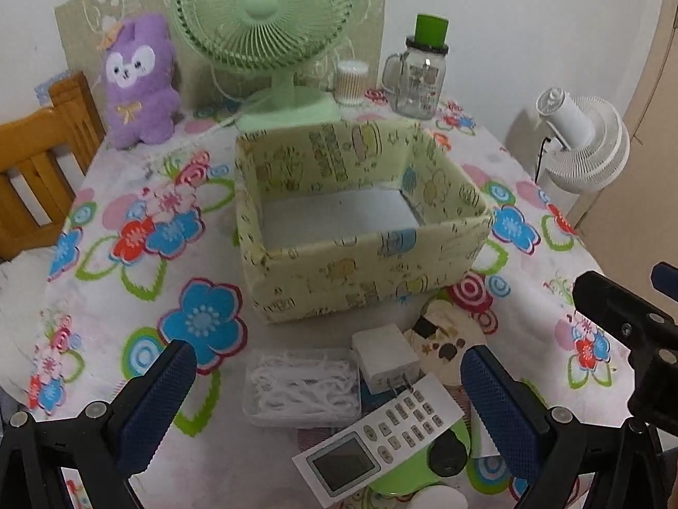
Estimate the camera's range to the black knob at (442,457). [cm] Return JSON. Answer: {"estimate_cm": 19.7}
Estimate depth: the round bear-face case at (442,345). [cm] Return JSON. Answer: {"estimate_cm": 25.9}
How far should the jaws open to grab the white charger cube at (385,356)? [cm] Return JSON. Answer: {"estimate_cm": 4.4}
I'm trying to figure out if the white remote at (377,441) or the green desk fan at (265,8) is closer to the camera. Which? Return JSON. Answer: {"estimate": "white remote"}
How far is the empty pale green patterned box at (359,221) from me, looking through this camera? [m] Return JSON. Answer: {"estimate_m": 0.349}
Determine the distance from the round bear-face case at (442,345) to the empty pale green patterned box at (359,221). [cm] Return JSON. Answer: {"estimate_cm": 16.1}
